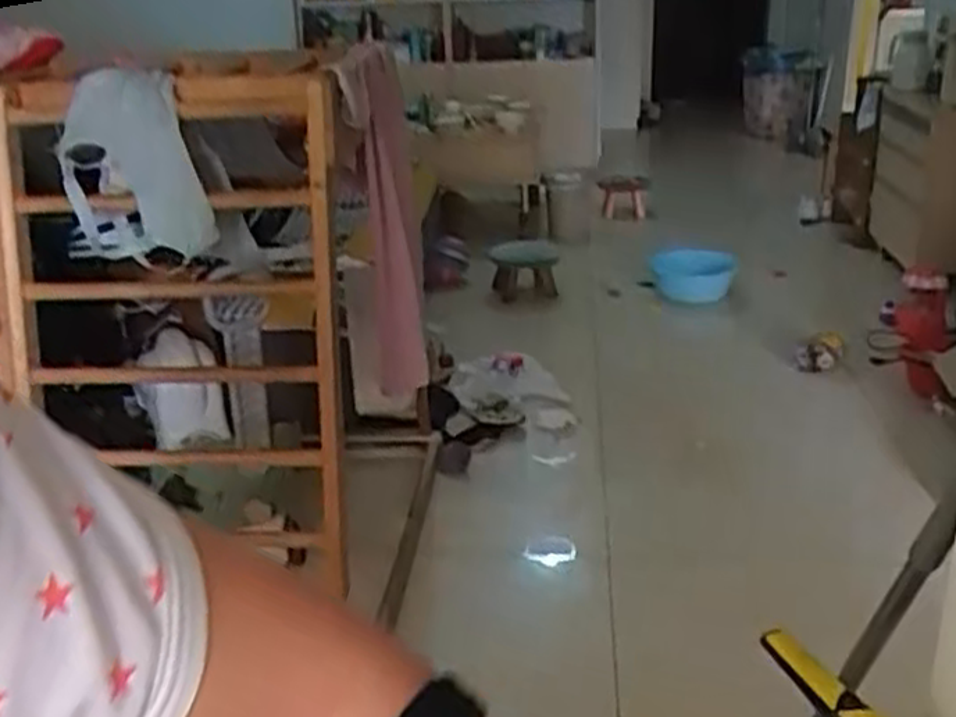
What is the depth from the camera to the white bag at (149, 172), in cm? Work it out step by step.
Edges: (139, 68), (139, 263)
True size across the line of sight ≈ 32.8 cm
Size in the image = 263 − 68 = 195 px
Focal length ≈ 980 px
Depth = focal length × true size / size in the image = 980 × 32.8 / 195 = 164.8 cm
